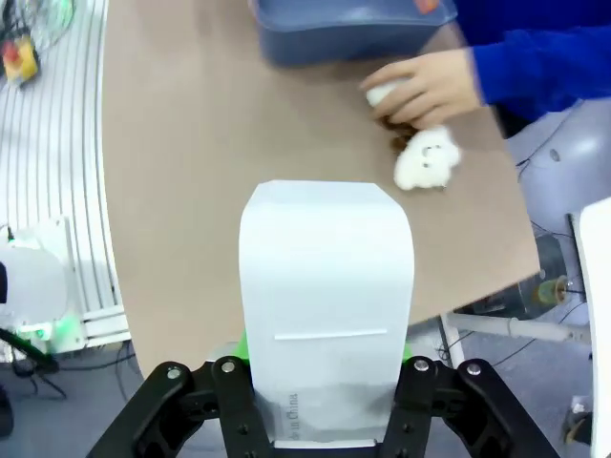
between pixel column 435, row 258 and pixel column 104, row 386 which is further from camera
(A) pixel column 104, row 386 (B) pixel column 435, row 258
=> (A)
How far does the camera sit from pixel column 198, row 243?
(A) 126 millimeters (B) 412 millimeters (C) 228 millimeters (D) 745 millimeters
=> (B)
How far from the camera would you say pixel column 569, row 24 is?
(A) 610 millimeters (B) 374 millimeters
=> (B)
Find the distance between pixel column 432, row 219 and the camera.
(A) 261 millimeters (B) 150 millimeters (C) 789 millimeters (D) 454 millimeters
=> (D)
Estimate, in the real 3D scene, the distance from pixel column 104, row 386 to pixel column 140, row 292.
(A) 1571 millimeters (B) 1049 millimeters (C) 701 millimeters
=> (B)
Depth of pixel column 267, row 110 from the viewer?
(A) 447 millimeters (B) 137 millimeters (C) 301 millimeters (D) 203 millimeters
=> (A)
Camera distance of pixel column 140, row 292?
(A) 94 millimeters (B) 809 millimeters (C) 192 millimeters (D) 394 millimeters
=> (D)
